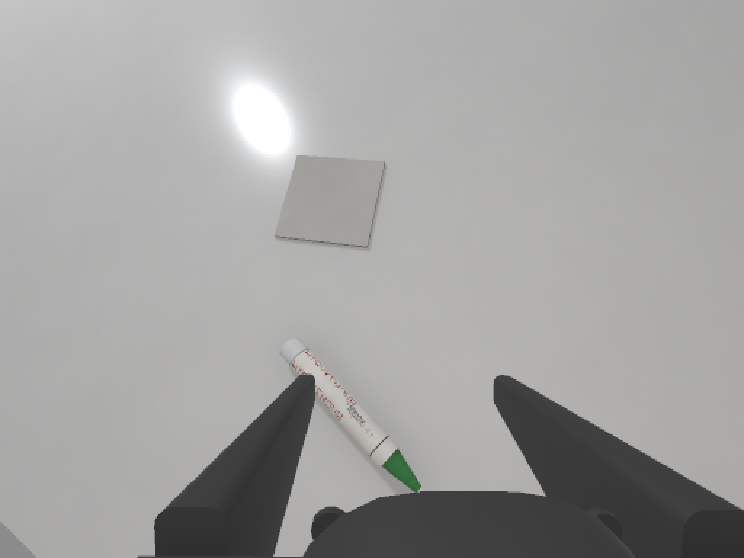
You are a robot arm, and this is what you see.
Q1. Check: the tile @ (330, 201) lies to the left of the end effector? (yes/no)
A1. yes

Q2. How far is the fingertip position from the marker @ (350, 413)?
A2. 118 mm

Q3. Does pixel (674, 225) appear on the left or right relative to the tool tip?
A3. right

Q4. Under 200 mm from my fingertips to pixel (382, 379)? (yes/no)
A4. yes

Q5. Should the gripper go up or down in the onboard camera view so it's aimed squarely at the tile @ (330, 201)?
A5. up

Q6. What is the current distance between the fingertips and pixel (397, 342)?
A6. 134 mm

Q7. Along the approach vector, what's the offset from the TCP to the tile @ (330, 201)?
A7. 186 mm

